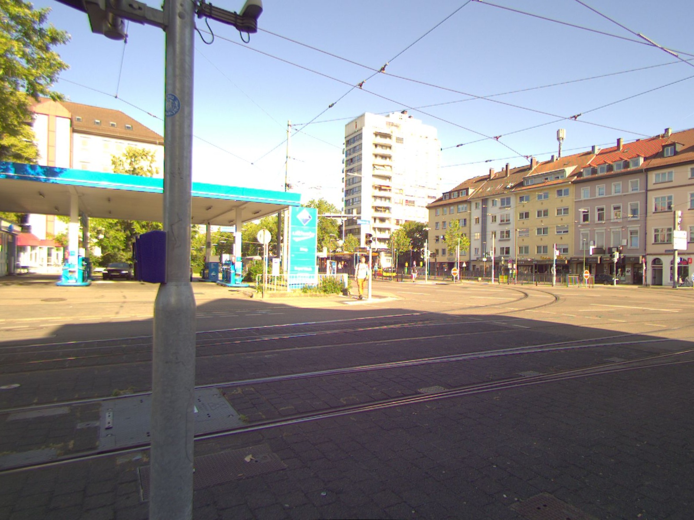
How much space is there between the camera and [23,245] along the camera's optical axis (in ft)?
155

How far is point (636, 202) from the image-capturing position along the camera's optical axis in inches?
2146

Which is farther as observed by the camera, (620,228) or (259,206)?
(620,228)

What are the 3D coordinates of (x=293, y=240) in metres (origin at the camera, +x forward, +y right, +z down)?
(19.81, -2.47, -0.87)

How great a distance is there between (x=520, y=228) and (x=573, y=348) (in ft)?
225

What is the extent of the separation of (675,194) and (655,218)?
3.39 metres

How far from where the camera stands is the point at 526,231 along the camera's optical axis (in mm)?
69514

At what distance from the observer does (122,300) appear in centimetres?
1496

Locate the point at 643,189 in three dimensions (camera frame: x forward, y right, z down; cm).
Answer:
(5371, 3821, -874)

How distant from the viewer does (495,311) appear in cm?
1259

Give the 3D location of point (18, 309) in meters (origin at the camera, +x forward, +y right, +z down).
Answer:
(12.75, -9.55, 1.39)

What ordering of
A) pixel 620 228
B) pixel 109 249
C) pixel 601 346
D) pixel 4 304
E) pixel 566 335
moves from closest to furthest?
pixel 601 346, pixel 566 335, pixel 4 304, pixel 109 249, pixel 620 228

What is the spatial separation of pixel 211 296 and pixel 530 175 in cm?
6516

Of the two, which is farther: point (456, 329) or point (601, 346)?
point (456, 329)

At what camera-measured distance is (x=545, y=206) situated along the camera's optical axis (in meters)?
66.3

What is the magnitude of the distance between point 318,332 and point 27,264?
44.3 meters

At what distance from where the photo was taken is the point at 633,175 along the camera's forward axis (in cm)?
5491

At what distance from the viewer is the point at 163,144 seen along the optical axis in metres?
1.61

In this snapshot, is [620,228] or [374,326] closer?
[374,326]

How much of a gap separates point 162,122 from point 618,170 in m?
67.0

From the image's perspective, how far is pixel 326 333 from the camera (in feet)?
26.7

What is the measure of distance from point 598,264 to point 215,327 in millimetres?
63112

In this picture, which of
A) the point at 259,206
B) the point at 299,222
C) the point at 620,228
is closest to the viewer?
the point at 299,222
